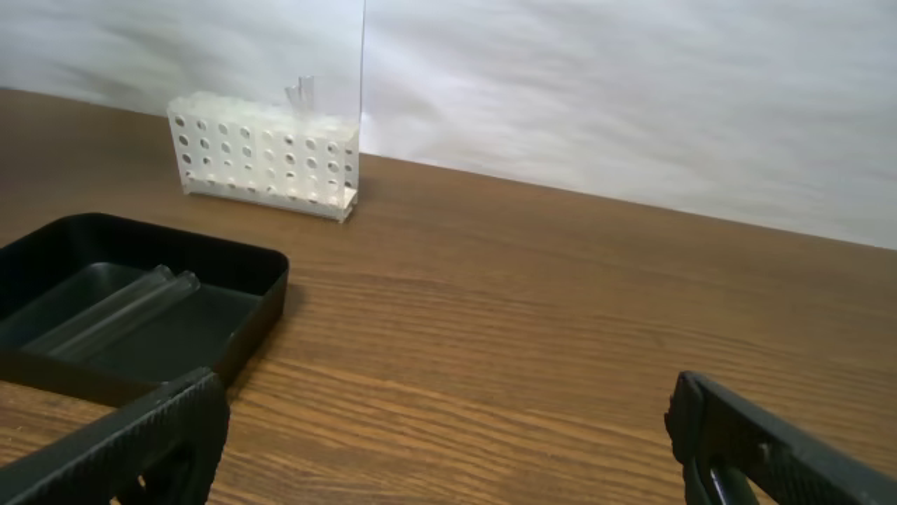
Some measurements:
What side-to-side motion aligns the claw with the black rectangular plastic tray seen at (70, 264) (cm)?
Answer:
29.4 cm left.
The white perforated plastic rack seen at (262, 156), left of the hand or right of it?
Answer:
Left.
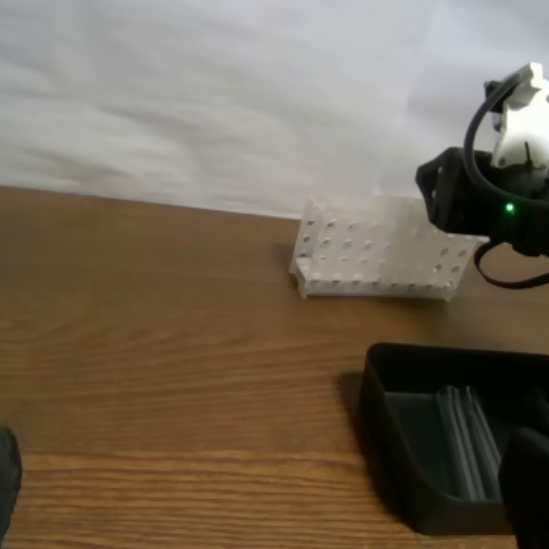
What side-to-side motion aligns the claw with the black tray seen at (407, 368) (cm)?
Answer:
10.1 cm right.
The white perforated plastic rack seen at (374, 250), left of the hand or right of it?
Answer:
Right.
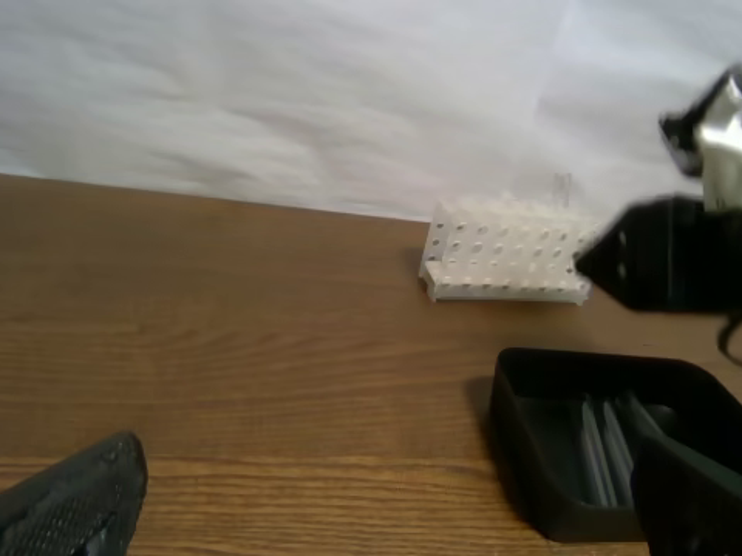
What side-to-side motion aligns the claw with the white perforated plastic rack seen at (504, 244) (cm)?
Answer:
9.2 cm right.
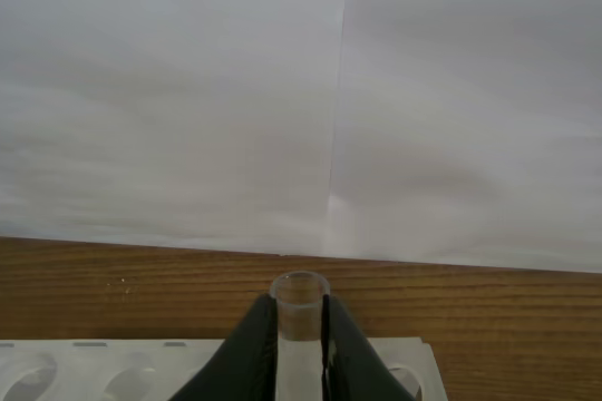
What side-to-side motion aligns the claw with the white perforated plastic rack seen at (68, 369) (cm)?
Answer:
7.5 cm left.
